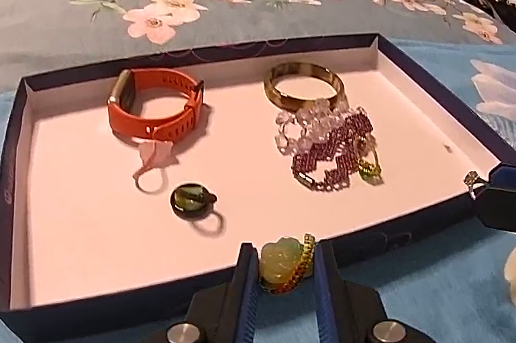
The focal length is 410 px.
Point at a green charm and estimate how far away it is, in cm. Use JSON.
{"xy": [190, 202], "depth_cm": 21.2}
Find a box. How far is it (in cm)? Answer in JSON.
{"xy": [94, 254], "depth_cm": 18.6}
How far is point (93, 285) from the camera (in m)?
0.17
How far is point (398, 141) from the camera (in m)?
0.28
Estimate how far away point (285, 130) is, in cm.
26.2
